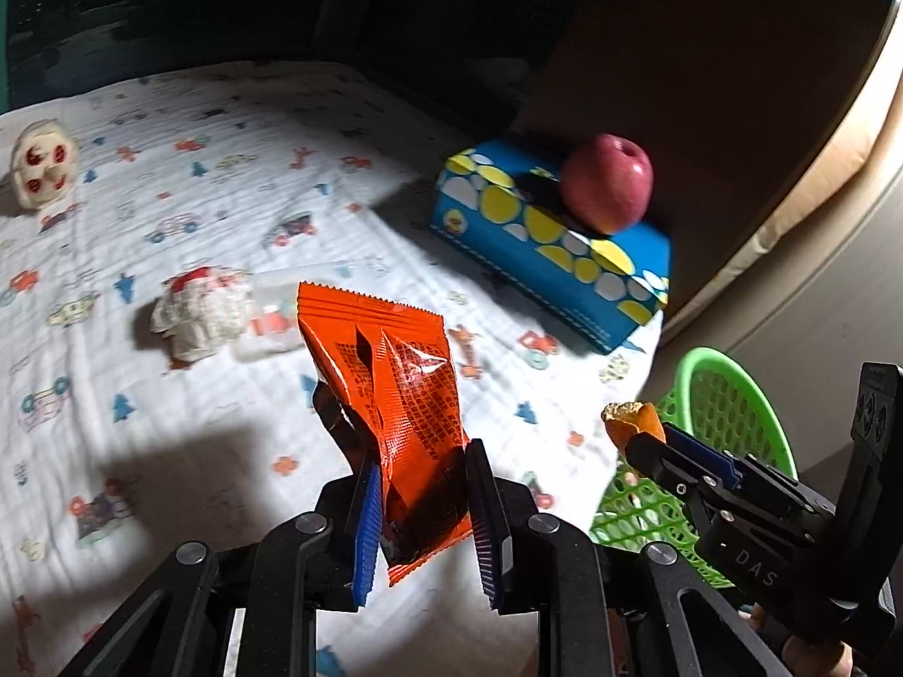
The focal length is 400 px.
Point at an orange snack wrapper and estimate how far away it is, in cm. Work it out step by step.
Location: (381, 355)
Endpoints: (360, 295), (450, 546)
Span in the image = √((450 − 360)² + (546 − 295)²) = 267 px
Physical span ≈ 8.4 cm
Distance from the camera = focal length × physical span / span in the image = 400 × 8.4 / 267 = 12.6 cm
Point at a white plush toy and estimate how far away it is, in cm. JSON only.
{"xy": [205, 309], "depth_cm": 20.3}
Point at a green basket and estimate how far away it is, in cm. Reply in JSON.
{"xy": [714, 402], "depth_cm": 38.2}
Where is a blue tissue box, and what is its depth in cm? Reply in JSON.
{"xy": [499, 209], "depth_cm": 31.2}
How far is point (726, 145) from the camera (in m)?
0.28
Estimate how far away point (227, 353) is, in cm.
23.7
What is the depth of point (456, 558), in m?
0.20
